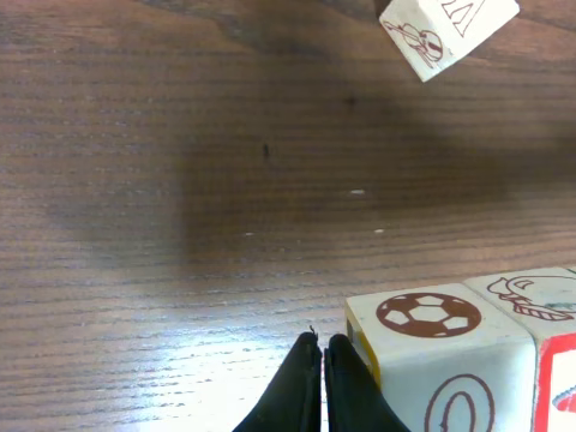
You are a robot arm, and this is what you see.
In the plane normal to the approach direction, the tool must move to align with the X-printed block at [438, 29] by four centimetres right and seven centimetres up.
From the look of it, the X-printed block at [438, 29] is thirteen centimetres from the camera.
